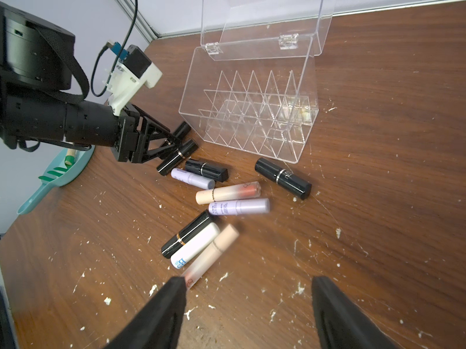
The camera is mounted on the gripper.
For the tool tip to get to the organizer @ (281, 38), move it 4.7 cm to the right, 11.8 cm up and 20.5 cm forward.
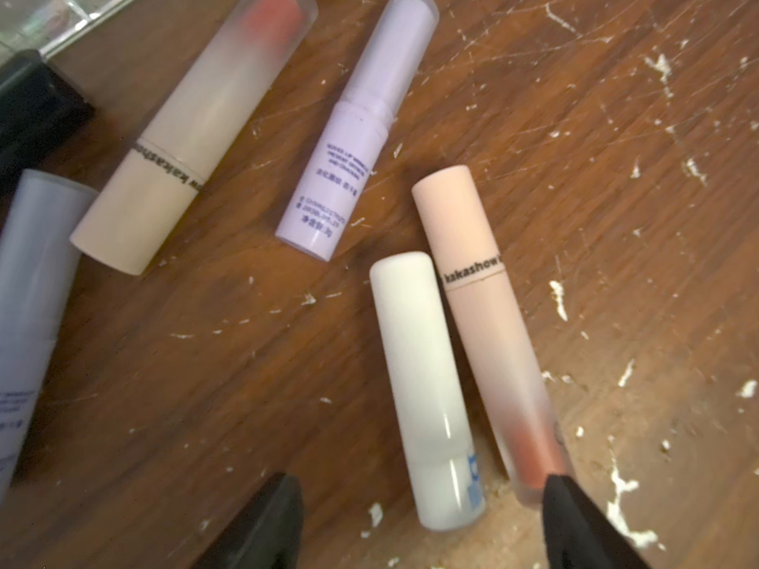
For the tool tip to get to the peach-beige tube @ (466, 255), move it 1.4 cm to the right, 3.3 cm up and 4.2 cm forward.
